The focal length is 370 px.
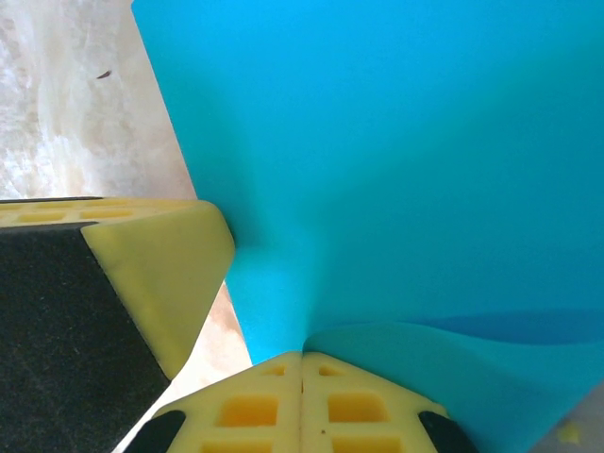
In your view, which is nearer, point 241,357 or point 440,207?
point 440,207

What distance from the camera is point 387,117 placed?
6.5cm

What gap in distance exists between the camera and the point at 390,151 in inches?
2.60

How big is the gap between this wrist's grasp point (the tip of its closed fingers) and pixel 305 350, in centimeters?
0.5

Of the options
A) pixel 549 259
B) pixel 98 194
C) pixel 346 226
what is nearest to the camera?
pixel 549 259

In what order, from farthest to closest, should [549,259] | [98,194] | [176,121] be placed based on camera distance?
[98,194] → [176,121] → [549,259]

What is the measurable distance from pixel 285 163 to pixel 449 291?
1.71 inches

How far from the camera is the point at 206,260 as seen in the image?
0.283 ft

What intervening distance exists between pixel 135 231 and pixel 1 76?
23.0cm

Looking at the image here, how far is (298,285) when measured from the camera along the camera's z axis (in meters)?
0.09

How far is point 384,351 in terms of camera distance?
7.7cm

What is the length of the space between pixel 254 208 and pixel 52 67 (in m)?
0.14

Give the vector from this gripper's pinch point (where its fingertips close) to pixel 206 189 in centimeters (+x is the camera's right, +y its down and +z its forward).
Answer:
(-2.8, -4.7, 1.3)

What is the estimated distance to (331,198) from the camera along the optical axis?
7.7 centimetres

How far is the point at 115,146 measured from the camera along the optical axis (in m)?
0.14

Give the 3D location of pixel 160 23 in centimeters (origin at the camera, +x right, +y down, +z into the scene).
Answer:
(-3.9, -5.7, 10.2)

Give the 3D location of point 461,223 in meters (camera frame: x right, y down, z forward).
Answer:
(0.026, -0.001, 0.061)

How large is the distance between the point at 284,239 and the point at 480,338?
1.84 inches

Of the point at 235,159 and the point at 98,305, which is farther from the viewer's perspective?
the point at 235,159

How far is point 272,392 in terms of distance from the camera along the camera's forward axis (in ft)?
0.23

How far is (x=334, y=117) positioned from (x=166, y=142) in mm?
64

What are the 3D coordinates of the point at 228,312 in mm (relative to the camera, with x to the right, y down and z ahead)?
(-23, 25, 114)

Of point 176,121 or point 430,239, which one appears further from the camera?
point 176,121

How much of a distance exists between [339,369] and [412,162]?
1.81 inches

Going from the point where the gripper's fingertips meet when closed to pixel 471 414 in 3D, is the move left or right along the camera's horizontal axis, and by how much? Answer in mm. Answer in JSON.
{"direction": "right", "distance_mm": 30}

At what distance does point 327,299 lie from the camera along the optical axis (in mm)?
85

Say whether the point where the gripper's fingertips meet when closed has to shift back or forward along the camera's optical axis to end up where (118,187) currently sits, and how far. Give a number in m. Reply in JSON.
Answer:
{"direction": "forward", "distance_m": 0.052}
